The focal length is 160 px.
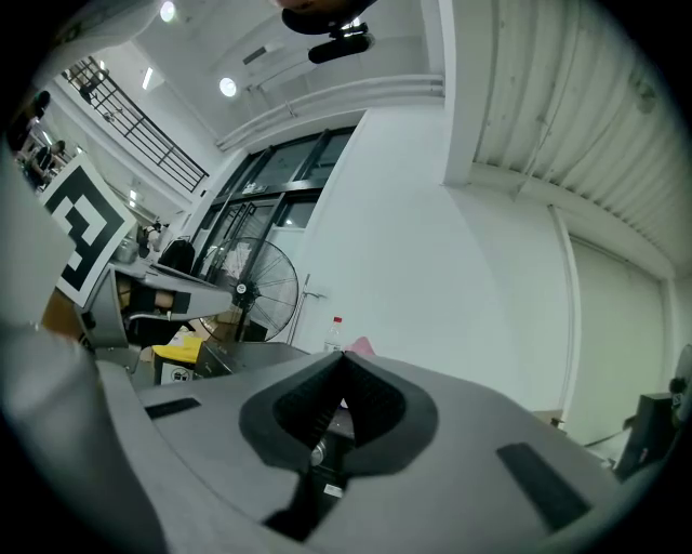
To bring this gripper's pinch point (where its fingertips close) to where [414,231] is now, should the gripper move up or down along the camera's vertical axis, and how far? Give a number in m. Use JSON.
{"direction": "up", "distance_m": 0.380}

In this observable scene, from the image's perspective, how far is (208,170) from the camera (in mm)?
3579

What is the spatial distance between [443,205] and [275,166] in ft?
11.385

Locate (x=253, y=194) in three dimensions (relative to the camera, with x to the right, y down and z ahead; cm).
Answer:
(-162.8, -141.1, 246.1)

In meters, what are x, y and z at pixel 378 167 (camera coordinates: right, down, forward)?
(0.331, -1.104, 1.481)

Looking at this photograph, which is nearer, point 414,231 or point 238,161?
point 414,231

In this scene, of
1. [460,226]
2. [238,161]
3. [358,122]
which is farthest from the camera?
[238,161]

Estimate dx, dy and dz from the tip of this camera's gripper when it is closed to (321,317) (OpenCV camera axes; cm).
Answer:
(-17.1, 25.1, 102.5)

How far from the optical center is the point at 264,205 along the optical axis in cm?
234.3

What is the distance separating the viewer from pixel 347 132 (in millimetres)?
2690

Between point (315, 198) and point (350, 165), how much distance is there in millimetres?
694

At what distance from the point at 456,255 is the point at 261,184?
11.286 ft

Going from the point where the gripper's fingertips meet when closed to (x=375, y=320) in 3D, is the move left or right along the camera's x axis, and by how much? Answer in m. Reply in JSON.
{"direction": "right", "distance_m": 0.194}

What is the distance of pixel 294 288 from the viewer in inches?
47.30

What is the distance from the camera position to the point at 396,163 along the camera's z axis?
4.703 feet

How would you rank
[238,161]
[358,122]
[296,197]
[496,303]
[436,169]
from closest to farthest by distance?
[496,303], [436,169], [296,197], [358,122], [238,161]

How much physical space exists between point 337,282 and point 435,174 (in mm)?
1326

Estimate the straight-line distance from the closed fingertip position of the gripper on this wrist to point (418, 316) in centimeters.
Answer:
98.5

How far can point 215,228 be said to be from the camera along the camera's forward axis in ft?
8.697

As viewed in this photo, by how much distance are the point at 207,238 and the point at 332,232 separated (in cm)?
285.5

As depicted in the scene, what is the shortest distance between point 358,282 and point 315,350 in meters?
0.560

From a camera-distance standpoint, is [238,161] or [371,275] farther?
[238,161]

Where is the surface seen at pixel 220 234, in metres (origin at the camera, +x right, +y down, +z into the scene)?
(-2.361, -0.757, 2.553)

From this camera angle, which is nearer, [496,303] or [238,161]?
[496,303]

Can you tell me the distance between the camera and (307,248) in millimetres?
1372

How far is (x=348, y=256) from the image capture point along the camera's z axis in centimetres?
123.0

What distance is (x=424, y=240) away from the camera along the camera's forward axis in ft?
3.610
